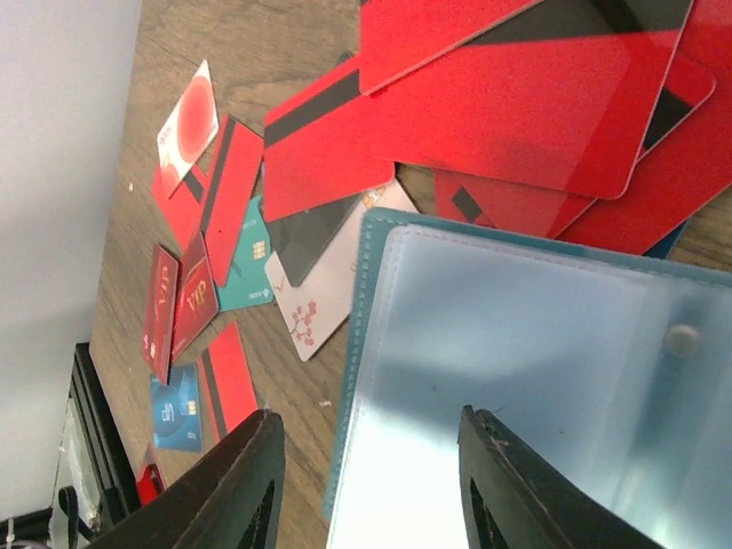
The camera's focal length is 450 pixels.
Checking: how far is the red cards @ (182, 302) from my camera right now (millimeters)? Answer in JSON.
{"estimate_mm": 293}
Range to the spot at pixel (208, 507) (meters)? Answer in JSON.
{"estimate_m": 0.059}
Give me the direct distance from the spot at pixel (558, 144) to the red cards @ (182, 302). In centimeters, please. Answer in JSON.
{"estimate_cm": 25.3}
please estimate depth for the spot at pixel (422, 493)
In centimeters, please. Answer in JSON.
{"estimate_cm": 10.3}
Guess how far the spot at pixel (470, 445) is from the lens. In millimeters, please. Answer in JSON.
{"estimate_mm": 89}
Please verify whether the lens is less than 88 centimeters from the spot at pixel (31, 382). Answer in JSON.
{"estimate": true}
